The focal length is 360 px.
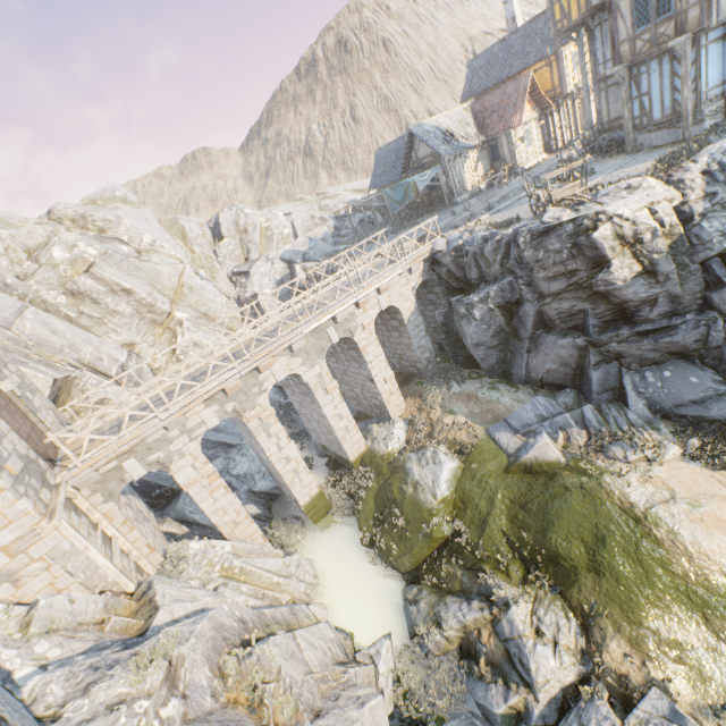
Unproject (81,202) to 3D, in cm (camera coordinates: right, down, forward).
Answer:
(-2328, -1326, 2998)

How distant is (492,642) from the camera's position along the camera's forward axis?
10.1m

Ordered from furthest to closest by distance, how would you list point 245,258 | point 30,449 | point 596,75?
point 245,258 → point 596,75 → point 30,449

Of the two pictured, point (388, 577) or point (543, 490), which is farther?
point (388, 577)

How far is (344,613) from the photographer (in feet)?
42.1

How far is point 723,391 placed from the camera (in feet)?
39.9

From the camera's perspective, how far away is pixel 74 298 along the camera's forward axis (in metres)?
23.3

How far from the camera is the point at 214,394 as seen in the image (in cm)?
1338

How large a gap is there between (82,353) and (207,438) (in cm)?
860

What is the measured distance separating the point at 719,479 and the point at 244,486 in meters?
18.9

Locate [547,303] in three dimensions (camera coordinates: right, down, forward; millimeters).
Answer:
(7367, -2380, 14508)

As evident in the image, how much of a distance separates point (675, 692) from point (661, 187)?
14091 mm

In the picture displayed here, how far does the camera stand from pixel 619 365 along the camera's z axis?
14.2 metres

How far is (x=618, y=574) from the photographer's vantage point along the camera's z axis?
32.6 feet

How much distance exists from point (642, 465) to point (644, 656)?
5.40m

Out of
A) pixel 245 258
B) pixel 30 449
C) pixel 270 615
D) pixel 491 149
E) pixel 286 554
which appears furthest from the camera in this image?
pixel 245 258

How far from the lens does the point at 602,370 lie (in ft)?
47.2

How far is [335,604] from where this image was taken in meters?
13.3

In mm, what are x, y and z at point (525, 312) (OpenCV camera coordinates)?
(6898, -2139, 15383)

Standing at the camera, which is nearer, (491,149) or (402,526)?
(402,526)

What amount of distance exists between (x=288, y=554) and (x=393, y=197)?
2547 cm

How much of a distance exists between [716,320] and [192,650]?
58.0 feet

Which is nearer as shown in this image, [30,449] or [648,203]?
[30,449]
